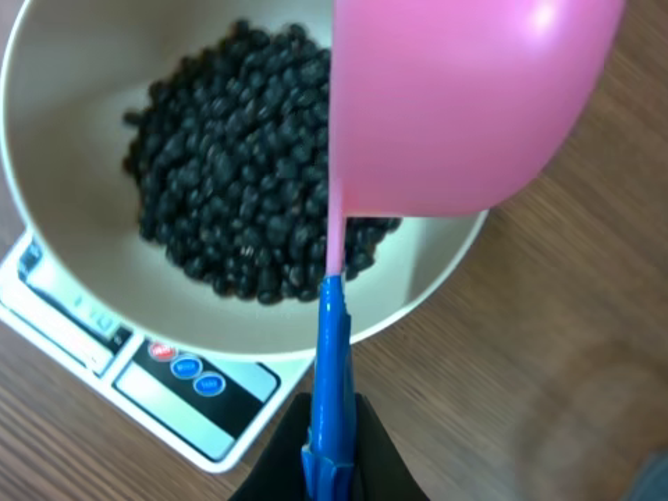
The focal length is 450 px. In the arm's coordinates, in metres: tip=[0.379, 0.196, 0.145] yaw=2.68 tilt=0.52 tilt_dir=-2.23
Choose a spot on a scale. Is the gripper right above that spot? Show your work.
Scale: at (205, 401)
Going straight down, the gripper lands at: (302, 336)
Offset right in the image ≈ -0.048 m
Offset up in the image ≈ -0.029 m
Image right, in the arm's axes = (cos(yaw), sin(yaw)) = (cos(2.68), sin(2.68)) = (-0.895, 0.445)
Image up, in the arm's axes = (-sin(yaw), cos(yaw)) = (-0.445, -0.895)
Move = offset right * image right + offset up * image up = -0.048 * (-0.895, 0.445) + (-0.029) * (-0.445, -0.895) = (0.056, 0.005) m
New position = tip + move = (0.379, 0.196) + (0.056, 0.005) = (0.435, 0.201) m
Length of the move = sqrt(0.056^2 + 0.005^2) = 0.056 m
Lined up (within 0.02 m)? 0.056 >= 0.02, so no
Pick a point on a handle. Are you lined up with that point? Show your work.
Handle: at (329, 451)
Going straight down, the gripper lands at: (302, 336)
Offset right in the image ≈ -0.003 m
Offset up in the image ≈ 0.004 m
Image right, in the arm's axes = (cos(yaw), sin(yaw)) = (cos(2.68), sin(2.68)) = (-0.895, 0.445)
Image up, in the arm's axes = (-sin(yaw), cos(yaw)) = (-0.445, -0.895)
Move = offset right * image right + offset up * image up = -0.003 * (-0.895, 0.445) + 0.004 * (-0.445, -0.895) = (0.001, -0.005) m
New position = tip + move = (0.379, 0.196) + (0.001, -0.005) = (0.380, 0.191) m
Length of the move = sqrt(0.001^2 + (-0.005)^2) = 0.005 m
Lined up (within 0.02 m)? 0.005 < 0.02, so yes
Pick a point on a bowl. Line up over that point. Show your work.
Bowl: at (93, 48)
Going straight down, the gripper lands at: (302, 336)
Offset right in the image ≈ -0.085 m
Offset up in the image ≈ 0.120 m
Image right, in the arm's axes = (cos(yaw), sin(yaw)) = (cos(2.68), sin(2.68)) = (-0.895, 0.445)
Image up, in the arm's axes = (-sin(yaw), cos(yaw)) = (-0.445, -0.895)
Move = offset right * image right + offset up * image up = -0.085 * (-0.895, 0.445) + 0.120 * (-0.445, -0.895) = (0.023, -0.145) m
New position = tip + move = (0.379, 0.196) + (0.023, -0.145) = (0.402, 0.051) m
Length of the move = sqrt(0.023^2 + (-0.145)^2) = 0.147 m
Already lined up (within 0.02 m)? 0.147 >= 0.02, so no
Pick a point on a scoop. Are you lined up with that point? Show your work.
Scoop: at (465, 75)
Going straight down, the gripper lands at: (302, 336)
Offset right in the image ≈ 0.021 m
Offset up in the image ≈ 0.064 m
Image right, in the arm's axes = (cos(yaw), sin(yaw)) = (cos(2.68), sin(2.68)) = (-0.895, 0.445)
Image up, in the arm's axes = (-sin(yaw), cos(yaw)) = (-0.445, -0.895)
Move = offset right * image right + offset up * image up = 0.021 * (-0.895, 0.445) + 0.064 * (-0.445, -0.895) = (-0.047, -0.048) m
New position = tip + move = (0.379, 0.196) + (-0.047, -0.048) = (0.332, 0.148) m
Length of the move = sqrt((-0.047)^2 + (-0.048)^2) = 0.067 m
Lined up (within 0.02 m)? 0.067 >= 0.02, so no
